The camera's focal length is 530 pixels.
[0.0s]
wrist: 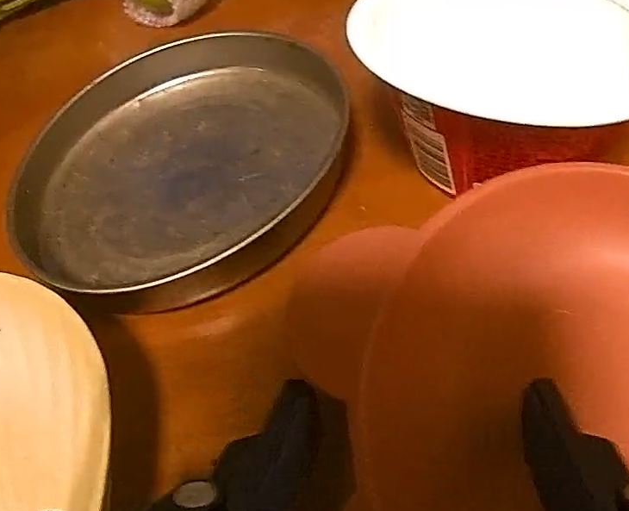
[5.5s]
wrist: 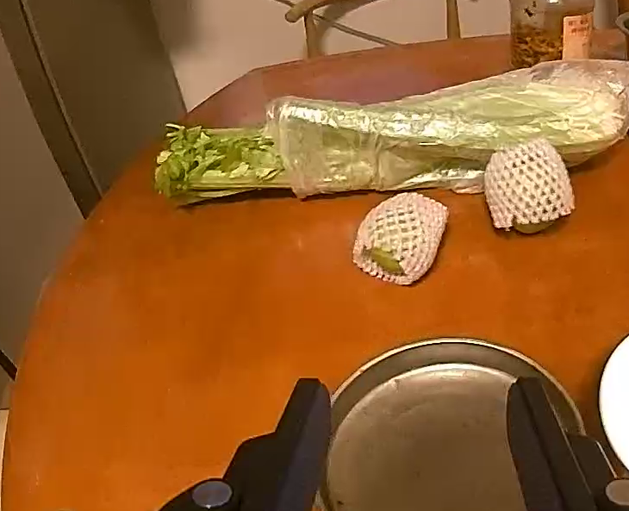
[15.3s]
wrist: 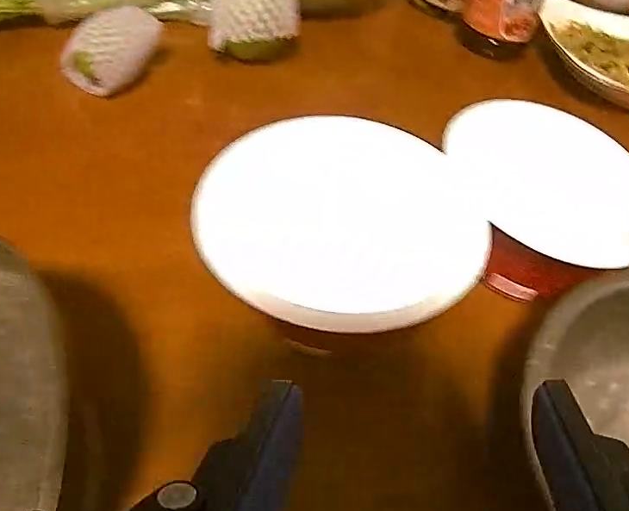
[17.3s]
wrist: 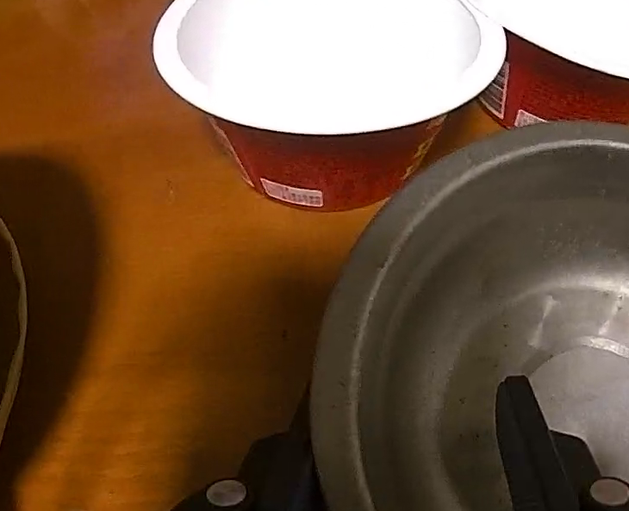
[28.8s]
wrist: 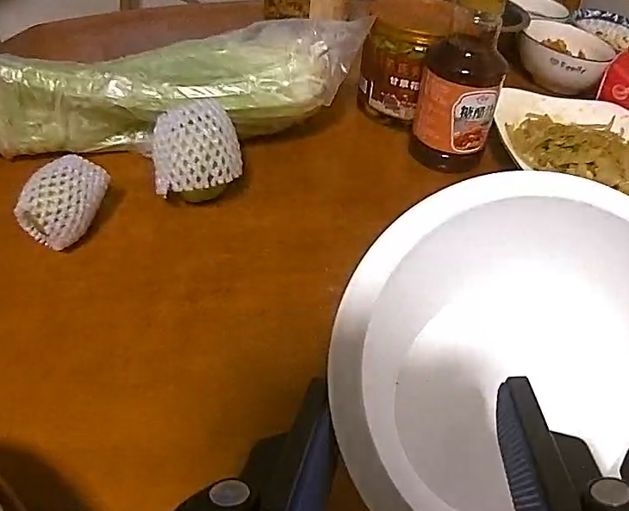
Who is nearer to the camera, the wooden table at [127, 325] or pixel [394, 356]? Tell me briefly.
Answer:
The nearer one is pixel [394, 356].
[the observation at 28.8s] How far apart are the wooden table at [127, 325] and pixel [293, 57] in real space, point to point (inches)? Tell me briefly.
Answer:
Approximately 8.5 inches.
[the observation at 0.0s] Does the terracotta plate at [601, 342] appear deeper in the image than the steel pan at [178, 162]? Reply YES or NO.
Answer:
NO
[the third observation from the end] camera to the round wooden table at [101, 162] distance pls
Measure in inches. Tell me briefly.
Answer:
Roughly 11.2 inches.
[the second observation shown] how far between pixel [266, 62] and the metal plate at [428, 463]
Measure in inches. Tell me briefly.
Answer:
51.2 inches
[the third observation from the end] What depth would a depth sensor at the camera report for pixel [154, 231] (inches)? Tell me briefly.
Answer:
Its depth is about 10.0 inches.
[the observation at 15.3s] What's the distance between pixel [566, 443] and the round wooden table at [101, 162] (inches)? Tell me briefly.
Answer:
It comes to 10.8 inches.
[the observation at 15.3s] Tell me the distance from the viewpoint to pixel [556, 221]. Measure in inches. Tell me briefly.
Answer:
8.5 inches.
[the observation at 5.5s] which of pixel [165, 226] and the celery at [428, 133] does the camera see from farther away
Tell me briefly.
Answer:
The more distant is pixel [165, 226].
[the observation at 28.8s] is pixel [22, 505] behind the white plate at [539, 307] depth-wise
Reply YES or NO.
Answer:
YES
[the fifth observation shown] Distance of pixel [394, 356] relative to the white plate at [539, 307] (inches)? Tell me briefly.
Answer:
It's about 2.0 inches.
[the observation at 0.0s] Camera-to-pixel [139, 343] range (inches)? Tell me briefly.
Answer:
6.3 inches from the camera.
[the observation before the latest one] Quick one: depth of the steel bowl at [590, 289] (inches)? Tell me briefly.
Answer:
Around 5.4 inches.
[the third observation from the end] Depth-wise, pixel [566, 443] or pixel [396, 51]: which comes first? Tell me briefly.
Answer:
It's pixel [566, 443].
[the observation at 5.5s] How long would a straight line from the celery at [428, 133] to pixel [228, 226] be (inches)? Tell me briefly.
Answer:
That's roughly 7.4 inches.
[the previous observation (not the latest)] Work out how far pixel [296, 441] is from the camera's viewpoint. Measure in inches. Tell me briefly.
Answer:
Roughly 3.8 inches from the viewpoint.
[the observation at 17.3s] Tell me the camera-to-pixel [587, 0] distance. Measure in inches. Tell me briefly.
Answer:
7.8 inches or so.
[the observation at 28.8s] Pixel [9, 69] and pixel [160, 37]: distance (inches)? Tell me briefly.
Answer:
~10.4 inches
